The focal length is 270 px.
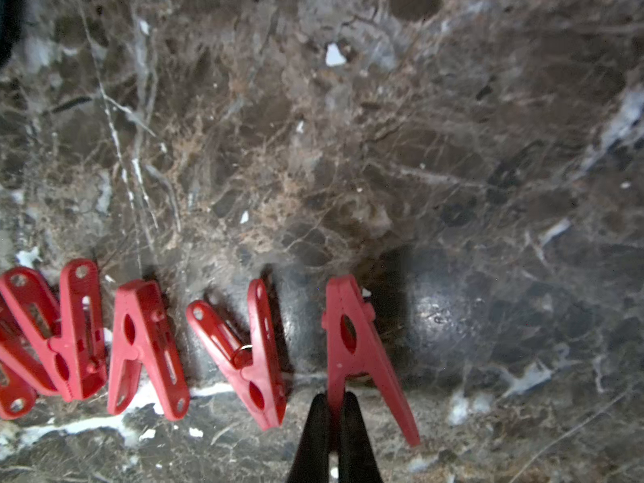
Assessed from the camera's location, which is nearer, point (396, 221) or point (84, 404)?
point (396, 221)

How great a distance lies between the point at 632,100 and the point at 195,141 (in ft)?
0.486

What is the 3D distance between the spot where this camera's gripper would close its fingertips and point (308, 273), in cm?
4.4

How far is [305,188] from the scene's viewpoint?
0.334 ft

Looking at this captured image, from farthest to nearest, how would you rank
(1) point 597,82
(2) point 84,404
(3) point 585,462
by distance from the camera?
(2) point 84,404 → (3) point 585,462 → (1) point 597,82

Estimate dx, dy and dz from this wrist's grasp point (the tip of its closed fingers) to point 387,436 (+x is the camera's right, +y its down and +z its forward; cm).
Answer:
(2.5, 2.7, 2.2)

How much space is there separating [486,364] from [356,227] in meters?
0.073

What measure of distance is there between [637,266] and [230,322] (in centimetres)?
15.5

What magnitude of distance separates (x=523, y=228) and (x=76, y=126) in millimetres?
171

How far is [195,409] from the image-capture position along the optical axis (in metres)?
0.125

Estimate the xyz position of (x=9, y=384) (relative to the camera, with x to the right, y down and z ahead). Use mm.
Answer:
(-139, 60, 124)

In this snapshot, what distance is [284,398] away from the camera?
0.113 metres

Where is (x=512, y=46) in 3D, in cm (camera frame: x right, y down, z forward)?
(6.1, -5.8, 8.6)

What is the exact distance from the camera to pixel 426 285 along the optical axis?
0.103 m

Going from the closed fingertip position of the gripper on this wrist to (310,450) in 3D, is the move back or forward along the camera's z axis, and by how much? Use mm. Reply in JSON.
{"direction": "back", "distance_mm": 28}

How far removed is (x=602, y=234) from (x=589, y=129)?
3.4cm

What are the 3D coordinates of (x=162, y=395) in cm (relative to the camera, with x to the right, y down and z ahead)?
(-6.4, 5.8, 11.0)

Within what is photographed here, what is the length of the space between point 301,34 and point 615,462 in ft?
0.650

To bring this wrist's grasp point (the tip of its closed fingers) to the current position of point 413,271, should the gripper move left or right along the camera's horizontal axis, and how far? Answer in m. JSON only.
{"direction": "right", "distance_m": 0.031}

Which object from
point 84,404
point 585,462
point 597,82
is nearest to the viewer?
point 597,82

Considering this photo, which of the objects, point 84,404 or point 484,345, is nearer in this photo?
point 484,345

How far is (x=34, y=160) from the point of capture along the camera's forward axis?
112mm

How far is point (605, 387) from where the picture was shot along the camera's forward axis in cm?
10.1

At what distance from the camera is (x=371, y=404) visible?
4.49 inches

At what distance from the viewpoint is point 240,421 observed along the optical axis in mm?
123

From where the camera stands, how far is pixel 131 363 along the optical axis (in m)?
0.114

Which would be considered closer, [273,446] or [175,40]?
[175,40]
